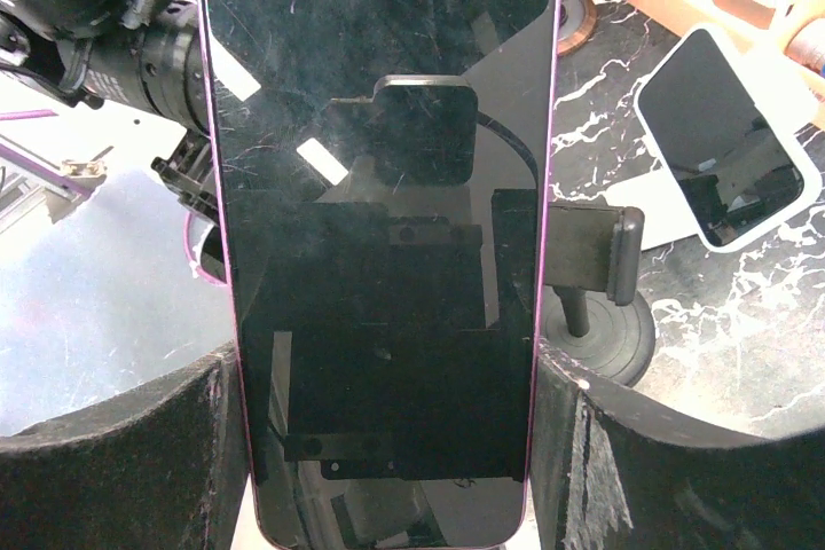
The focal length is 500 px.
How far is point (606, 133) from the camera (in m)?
0.463
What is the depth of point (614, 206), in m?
0.193
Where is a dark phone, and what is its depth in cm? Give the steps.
Position in the image: (385, 251)
Opposite edges: (230, 275), (536, 275)
Size in pixels = 536 − 230 = 306 px
Actual size ≈ 6.8 cm
Depth = focal length × actual size ÷ size in pixels = 500 × 6.8 ÷ 306 = 11.1 cm
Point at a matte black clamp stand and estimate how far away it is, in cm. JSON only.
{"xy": [597, 321], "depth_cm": 38.4}
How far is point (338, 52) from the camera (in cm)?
9.9
